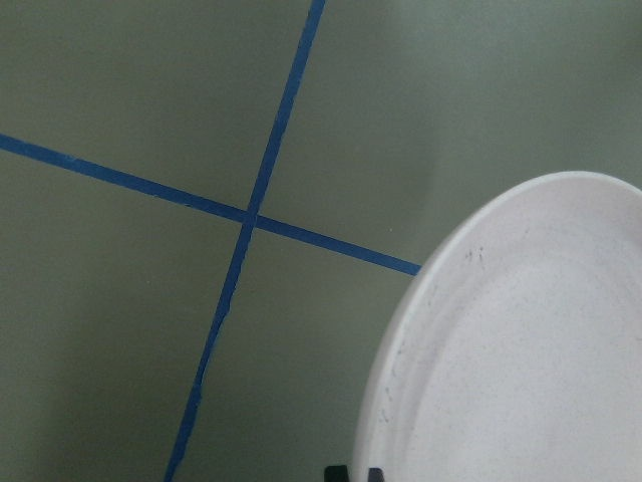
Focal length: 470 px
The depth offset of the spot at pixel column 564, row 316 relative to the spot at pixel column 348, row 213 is -159 mm.
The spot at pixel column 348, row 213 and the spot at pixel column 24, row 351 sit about 263 mm from each other.
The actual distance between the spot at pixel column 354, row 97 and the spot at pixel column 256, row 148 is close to 90 mm.
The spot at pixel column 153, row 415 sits 360 mm from the camera.
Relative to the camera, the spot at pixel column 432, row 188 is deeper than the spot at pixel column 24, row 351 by 61 mm.
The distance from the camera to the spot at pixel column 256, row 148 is 362 mm.
